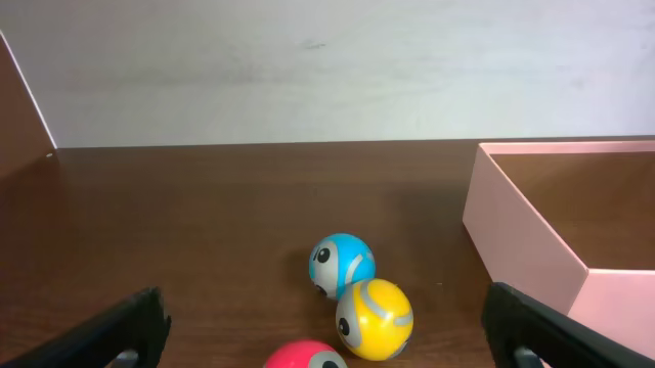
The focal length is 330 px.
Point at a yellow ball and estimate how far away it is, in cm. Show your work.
Pixel: (374, 310)
Edge pixels: (336, 319), (412, 319)
Size in the image = 412 - 336 = 76 px
Real size ≈ 5.5 cm
Distance = focal length × real size / size in the image = 330 × 5.5 / 76 = 23.9 cm
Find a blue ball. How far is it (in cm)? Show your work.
Pixel: (342, 262)
Edge pixels: (312, 279), (368, 246)
Size in the image = √((368 - 312)² + (279 - 246)²) = 65 px
Real size ≈ 5.6 cm
Distance = focal length × real size / size in the image = 330 × 5.6 / 65 = 28.4 cm
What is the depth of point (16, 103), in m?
0.57
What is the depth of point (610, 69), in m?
0.56
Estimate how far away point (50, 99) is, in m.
0.60
